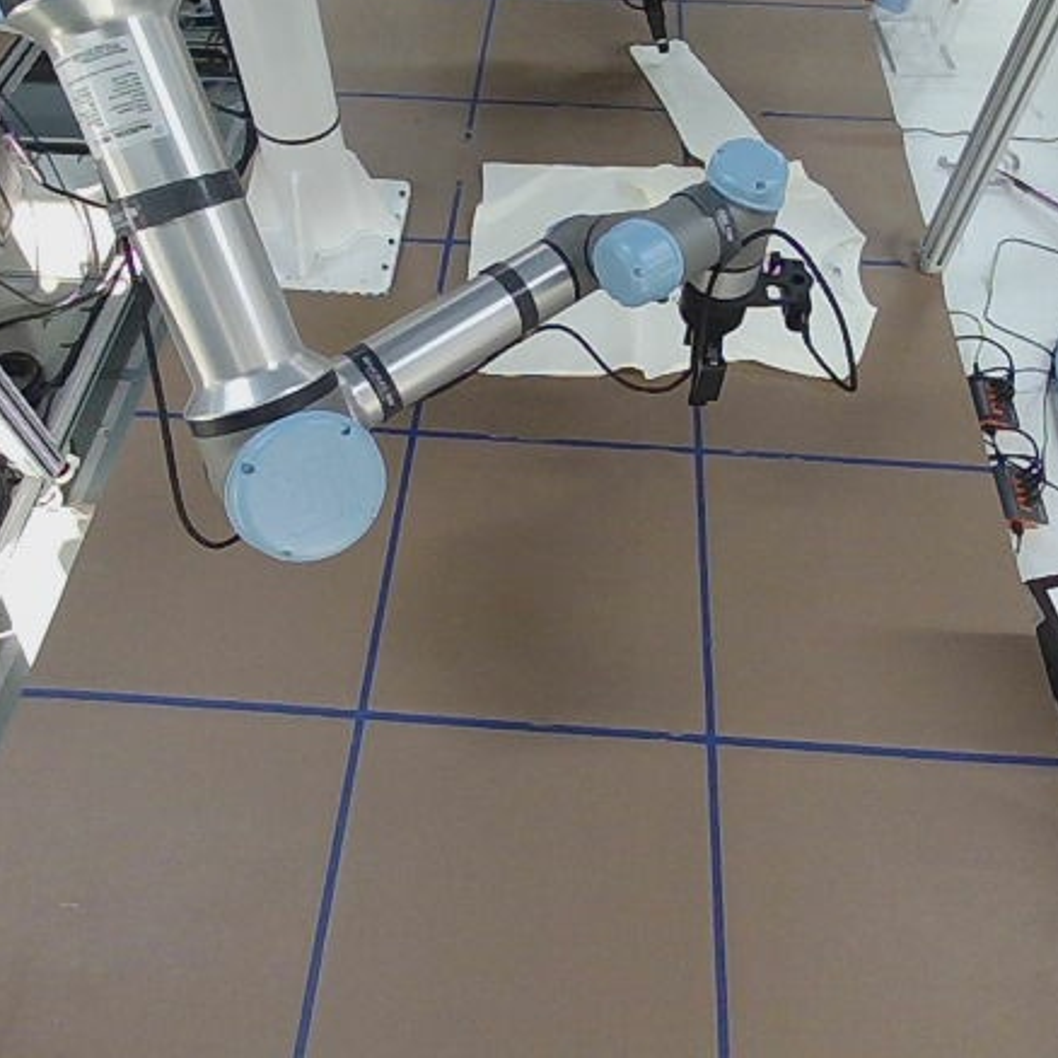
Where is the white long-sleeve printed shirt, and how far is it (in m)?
(515, 211), 1.512 m
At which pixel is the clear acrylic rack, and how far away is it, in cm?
(914, 15), 195.3 cm
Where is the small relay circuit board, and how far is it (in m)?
(993, 397), 1.373 m
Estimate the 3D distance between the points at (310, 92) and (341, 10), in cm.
83.0
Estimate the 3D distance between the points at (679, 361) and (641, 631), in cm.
43.9
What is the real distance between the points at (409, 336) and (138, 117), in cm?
31.4
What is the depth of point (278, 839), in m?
0.943
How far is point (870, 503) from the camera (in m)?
1.189
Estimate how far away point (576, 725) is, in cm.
101.1
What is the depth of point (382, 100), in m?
1.708
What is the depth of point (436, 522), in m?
1.168
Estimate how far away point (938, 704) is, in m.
1.029
